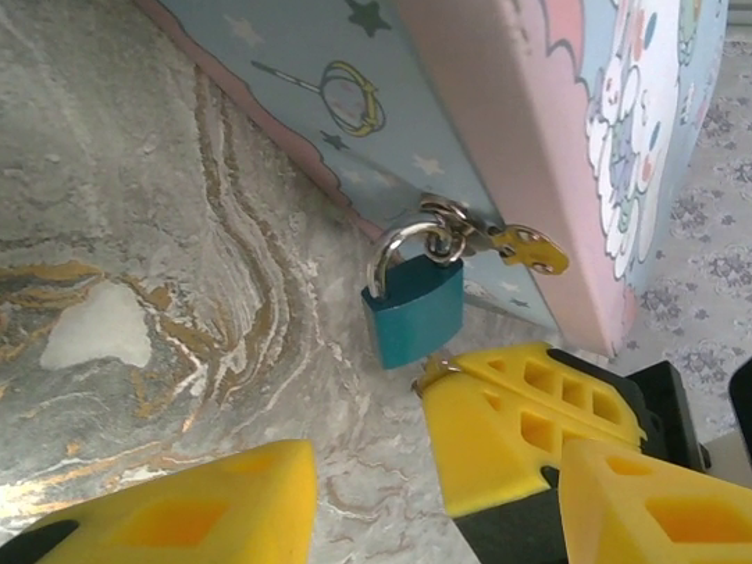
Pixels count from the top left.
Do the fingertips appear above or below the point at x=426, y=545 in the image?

Above.

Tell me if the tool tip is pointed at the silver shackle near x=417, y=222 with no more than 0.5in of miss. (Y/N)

N.

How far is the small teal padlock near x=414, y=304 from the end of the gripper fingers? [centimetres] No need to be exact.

4

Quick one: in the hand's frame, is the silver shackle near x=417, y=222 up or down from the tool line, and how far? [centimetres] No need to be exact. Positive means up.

3

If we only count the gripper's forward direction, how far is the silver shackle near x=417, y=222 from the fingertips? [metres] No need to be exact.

0.04

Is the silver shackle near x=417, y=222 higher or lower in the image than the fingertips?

Higher.

